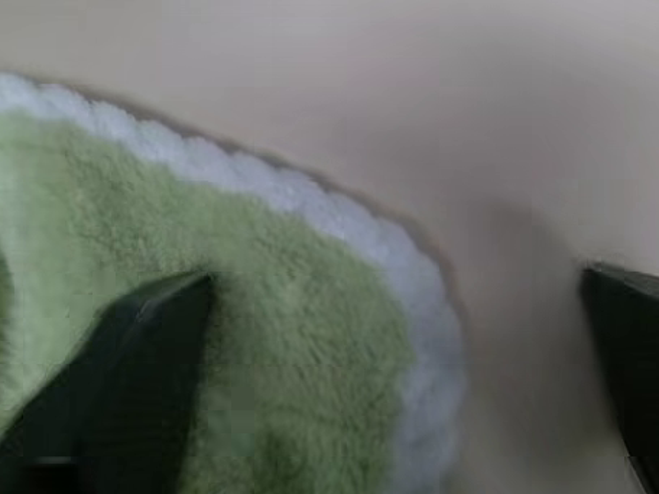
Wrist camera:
Operator: Which one is closer up, point 185,410 or point 386,150?
1: point 386,150
2: point 185,410
Robot: 2
Operator: What distance is point 422,247 from the camera at?
1: 0.030m
2: 0.099m
3: 0.017m
4: 0.055m
Robot: 2
Operator: Distance of point 0,172 from the lens?
1: 0.033m
2: 0.102m
3: 0.070m
4: 0.048m
Robot: 2
Operator: Let me know the depth of point 359,324.
1: 0.090m
2: 0.048m
3: 0.323m
4: 0.171m
Robot: 1
